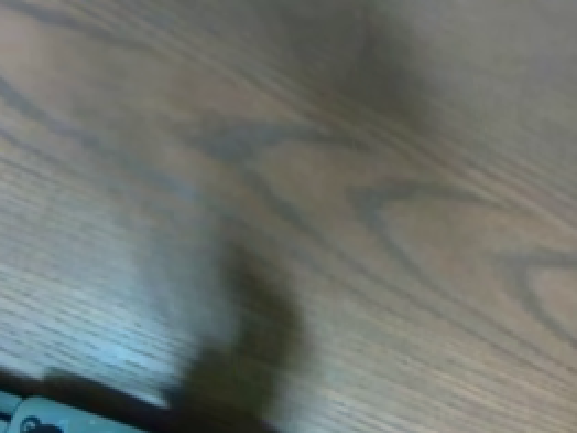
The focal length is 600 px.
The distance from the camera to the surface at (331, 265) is 36.8 centimetres.
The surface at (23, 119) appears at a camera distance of 35.8 centimetres.
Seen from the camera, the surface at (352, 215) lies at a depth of 37.5 centimetres.
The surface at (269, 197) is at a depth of 36.9 centimetres.
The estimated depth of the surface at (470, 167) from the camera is 39.0 centimetres.
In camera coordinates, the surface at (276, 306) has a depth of 36.0 centimetres.
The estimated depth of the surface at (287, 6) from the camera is 39.0 centimetres.
